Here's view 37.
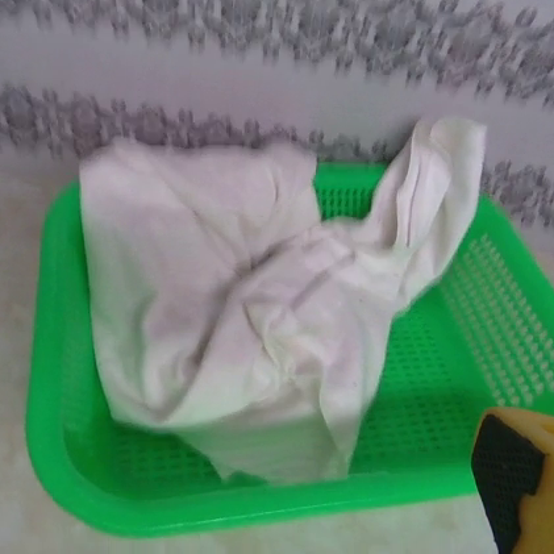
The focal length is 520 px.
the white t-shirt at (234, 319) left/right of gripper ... Right
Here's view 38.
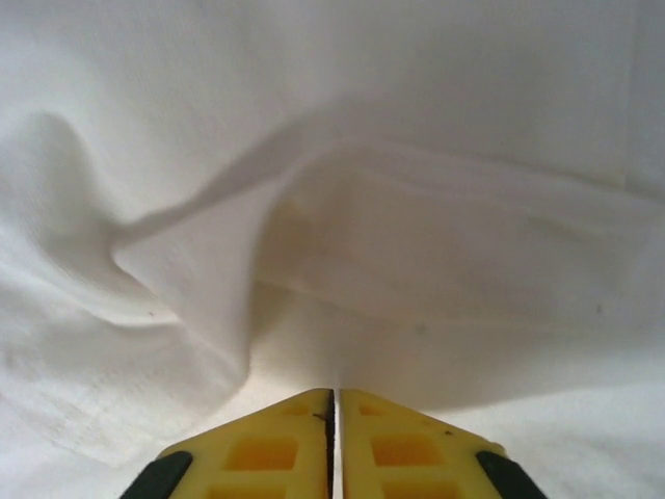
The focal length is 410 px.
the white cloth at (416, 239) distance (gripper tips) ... 4.3 centimetres
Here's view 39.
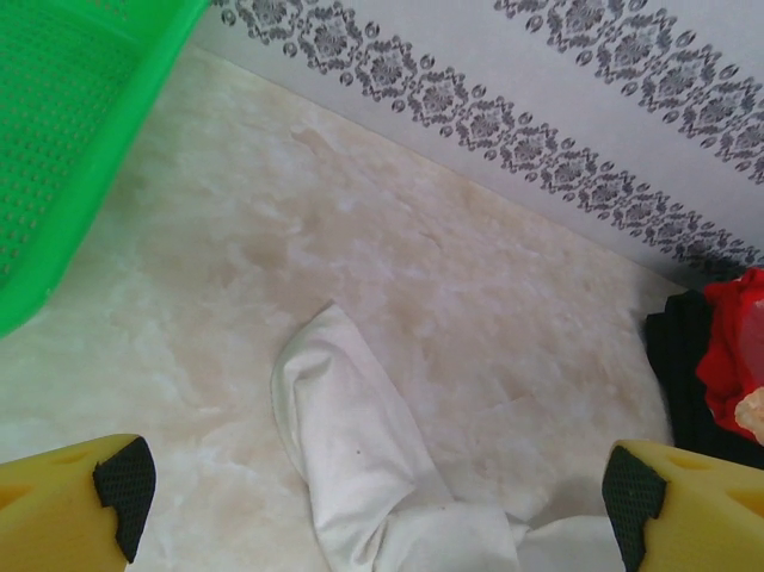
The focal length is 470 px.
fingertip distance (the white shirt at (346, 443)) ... 25.8 centimetres
